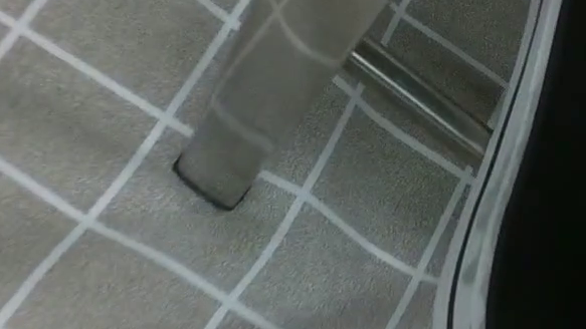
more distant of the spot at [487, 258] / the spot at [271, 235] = spot at [271, 235]
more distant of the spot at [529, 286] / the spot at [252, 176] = spot at [252, 176]
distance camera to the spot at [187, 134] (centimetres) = 28.3
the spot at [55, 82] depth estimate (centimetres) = 27.8
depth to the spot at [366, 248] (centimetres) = 28.6
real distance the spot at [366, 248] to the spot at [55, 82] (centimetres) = 10.4
